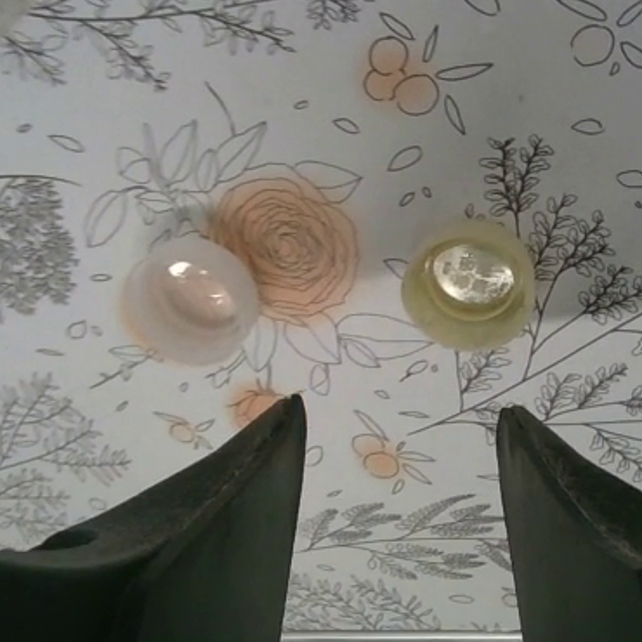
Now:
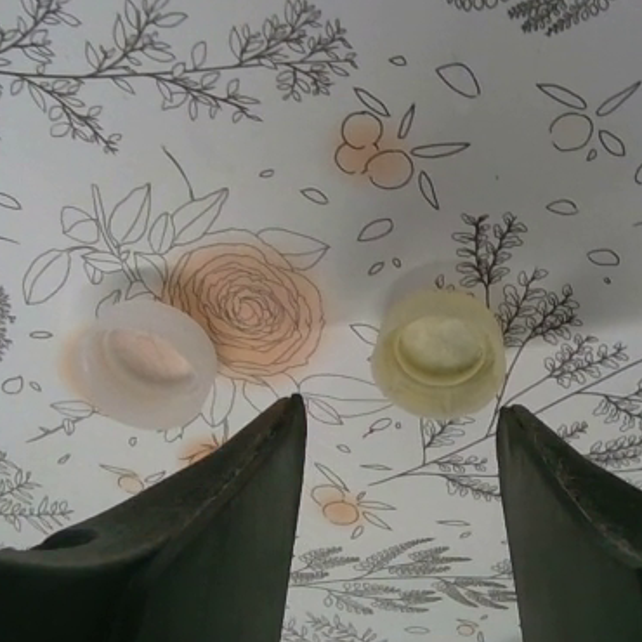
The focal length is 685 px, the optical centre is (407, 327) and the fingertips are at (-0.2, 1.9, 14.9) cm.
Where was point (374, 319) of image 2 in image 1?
[407, 253]
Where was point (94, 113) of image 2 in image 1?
[146, 53]
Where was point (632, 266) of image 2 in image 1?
out of view
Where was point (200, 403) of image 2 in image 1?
[244, 346]
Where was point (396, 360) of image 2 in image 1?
[429, 295]
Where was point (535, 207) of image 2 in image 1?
[560, 128]
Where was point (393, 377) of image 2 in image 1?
[427, 313]
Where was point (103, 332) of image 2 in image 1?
[155, 273]
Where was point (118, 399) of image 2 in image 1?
[170, 343]
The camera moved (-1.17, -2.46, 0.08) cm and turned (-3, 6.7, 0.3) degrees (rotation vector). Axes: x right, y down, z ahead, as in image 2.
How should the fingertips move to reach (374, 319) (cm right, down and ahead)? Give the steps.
Match in image 1: (407, 253)
Lens distortion: small
With the camera's turn undone = (407, 253) rotated by (3, -6.7, -0.3) degrees = (326, 216)
Shift in y = 216 - 319 = -103 px
Pixels from centre = 216 - 327 = -111 px
Depth = (focal length × move down - pixels from centre × move ahead) / shift = (685 × (-2.46) - (-111) × 0.08) / (-103) = (-1685.1 - (-8.88)) / (-103) = -1676.22 / (-103) = 16.3 cm
Right of the camera = (x - centre x) × depth / focal length = (374 - 407) × 16.3 / 685 = -0.8 cm
Down from the camera = (y - centre y) × depth / focal length = (319 - 327) × 16.3 / 685 = -0.2 cm
Offset = (right, down, depth) - fingertips = (-0.8, -0.2, 16.3) - (-0.2, 1.9, 14.9) = (-0.6, -2.1, 1.4) cm
Would closing now pinch that exact spot? no
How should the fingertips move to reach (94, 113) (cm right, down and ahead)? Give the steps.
Match in image 1: (146, 53)
Lens distortion: small
With the camera's turn undone = (146, 53) rotated by (3, -6.7, -0.3) degrees = (40, -4)
Shift in y = -4 - 113 = -117 px
Pixels from centre = -4 - 327 = -331 px
Depth = (focal length × move down - pixels from centre × move ahead) / shift = (685 × (-2.46) - (-331) × 0.08) / (-117) = (-1685.1 - (-26.48)) / (-117) = -1658.62 / (-117) = 14.2 cm
Right of the camera = (x - centre x) × depth / focal length = (94 - 407) × 14.2 / 685 = -6.5 cm
Down from the camera = (y - centre y) × depth / focal length = (113 - 327) × 14.2 / 685 = -4.4 cm
Offset = (right, down, depth) - fingertips = (-6.5, -4.4, 14.2) - (-0.2, 1.9, 14.9) = (-6.3, -6.3, -0.7) cm
Would closing now pinch that exact spot? no
